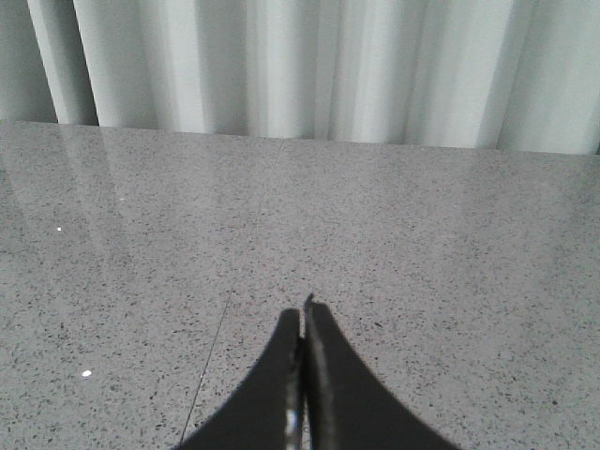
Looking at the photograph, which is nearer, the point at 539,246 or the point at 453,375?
the point at 453,375

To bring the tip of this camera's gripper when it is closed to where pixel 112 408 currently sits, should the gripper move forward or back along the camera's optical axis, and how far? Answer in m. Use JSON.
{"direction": "forward", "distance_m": 0.181}

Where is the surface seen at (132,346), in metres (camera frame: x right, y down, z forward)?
(-0.120, 0.097, 0.340)

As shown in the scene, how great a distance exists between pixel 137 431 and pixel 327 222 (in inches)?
10.61

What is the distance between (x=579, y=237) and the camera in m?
0.47

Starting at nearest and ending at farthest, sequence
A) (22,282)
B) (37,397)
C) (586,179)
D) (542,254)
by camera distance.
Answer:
(37,397) → (22,282) → (542,254) → (586,179)

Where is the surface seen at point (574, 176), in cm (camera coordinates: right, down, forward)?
(35.0, -4.7, 58.8)

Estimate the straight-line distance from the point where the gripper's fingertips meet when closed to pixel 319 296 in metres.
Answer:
0.27

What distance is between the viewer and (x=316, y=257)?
1.423 ft

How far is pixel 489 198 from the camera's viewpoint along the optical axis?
0.54 meters

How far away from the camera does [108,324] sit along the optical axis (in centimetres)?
35.7

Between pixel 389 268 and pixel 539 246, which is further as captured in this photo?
pixel 539 246

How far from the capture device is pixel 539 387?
31.8 cm

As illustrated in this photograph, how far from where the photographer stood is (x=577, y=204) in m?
0.53

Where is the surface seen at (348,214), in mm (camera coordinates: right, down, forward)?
(55, 0, 499)

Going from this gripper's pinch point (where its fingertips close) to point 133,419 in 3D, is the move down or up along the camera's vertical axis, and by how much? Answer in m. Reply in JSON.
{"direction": "down", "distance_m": 0.096}

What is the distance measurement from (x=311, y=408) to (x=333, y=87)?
60.2 centimetres

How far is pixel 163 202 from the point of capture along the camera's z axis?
20.10 inches

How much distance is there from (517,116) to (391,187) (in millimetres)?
253

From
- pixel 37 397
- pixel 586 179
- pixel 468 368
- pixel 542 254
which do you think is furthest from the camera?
pixel 586 179

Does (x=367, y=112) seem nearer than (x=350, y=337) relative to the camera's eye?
No

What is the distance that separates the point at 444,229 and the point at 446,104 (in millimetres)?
248

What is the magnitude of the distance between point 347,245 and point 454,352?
0.478ft

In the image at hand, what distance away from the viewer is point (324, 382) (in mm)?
79

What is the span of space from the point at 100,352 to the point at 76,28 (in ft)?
1.66

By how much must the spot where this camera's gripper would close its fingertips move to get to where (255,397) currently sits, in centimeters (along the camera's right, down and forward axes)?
(-1.0, -0.2, -4.2)

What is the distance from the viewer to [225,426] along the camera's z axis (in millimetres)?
67
